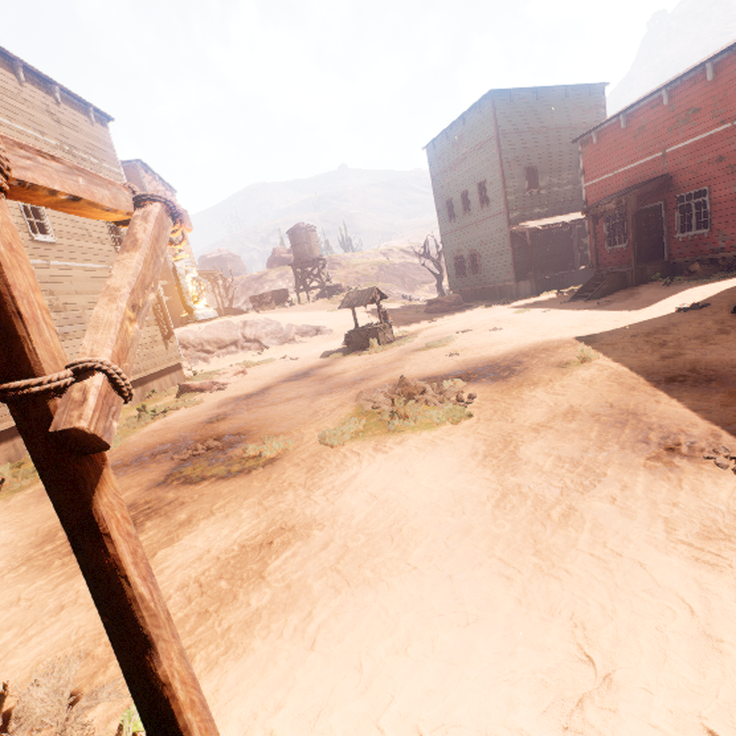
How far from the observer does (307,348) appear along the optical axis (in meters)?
22.2

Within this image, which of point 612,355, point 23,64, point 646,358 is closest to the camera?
point 646,358

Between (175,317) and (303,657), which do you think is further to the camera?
(175,317)

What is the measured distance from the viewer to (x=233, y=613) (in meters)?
3.49

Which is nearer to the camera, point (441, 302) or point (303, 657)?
point (303, 657)

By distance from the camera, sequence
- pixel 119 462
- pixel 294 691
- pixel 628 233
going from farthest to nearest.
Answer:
pixel 628 233
pixel 119 462
pixel 294 691

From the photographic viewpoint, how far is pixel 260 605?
3.51 m

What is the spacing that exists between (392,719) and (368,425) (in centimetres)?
526

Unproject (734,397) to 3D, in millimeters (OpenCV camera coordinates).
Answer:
(4783, 391, 5271)

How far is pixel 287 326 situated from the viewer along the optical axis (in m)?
26.1

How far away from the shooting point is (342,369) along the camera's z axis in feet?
45.1

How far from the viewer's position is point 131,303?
1.80 metres

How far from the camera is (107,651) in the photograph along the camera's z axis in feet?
11.2

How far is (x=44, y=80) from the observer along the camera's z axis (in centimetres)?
1516

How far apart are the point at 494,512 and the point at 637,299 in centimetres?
1300

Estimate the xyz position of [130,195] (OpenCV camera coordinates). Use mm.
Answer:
(-1183, -860, 2232)

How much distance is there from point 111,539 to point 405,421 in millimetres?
5769

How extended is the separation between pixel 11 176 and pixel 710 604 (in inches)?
161

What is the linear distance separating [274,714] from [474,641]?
1312 mm

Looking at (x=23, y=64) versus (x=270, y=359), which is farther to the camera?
(x=270, y=359)

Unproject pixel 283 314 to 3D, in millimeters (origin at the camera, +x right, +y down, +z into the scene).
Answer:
(-5633, -3588, 29373)

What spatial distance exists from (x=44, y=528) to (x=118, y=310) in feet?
20.8

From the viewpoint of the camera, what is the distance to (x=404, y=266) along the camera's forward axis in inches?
2127
